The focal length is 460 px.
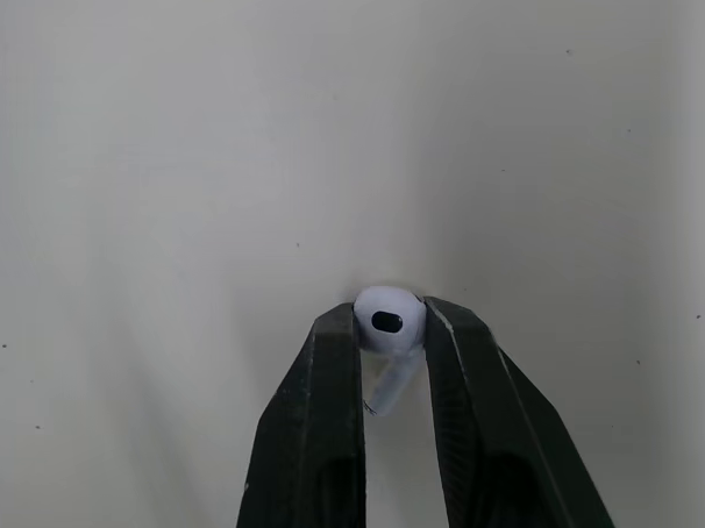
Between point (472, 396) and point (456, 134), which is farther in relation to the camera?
point (456, 134)

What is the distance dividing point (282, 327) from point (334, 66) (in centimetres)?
5.8

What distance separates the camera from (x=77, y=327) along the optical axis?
0.369 feet

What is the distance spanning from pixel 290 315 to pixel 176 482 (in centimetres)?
6.1

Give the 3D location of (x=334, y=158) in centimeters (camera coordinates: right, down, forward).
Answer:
(-0.4, -2.2, 9.5)

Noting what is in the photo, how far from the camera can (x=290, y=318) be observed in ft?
0.346

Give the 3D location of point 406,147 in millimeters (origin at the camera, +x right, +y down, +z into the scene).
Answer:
(11, -24, 93)

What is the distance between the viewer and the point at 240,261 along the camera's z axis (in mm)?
103

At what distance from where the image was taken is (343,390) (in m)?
0.068

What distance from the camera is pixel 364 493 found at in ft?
0.203

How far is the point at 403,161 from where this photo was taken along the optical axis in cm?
9.3

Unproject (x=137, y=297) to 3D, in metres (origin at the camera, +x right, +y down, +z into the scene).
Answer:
(-0.052, 0.008, 0.108)

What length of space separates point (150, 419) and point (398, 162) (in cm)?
9.2

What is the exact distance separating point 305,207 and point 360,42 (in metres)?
0.035

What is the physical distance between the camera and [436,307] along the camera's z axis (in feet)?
0.295

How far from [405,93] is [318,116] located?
0.018m

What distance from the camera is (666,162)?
0.089m

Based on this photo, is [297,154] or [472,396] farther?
[297,154]

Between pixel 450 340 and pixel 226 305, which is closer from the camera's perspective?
pixel 450 340

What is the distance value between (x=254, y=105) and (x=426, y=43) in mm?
37

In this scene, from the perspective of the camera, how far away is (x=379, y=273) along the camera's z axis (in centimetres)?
10.0
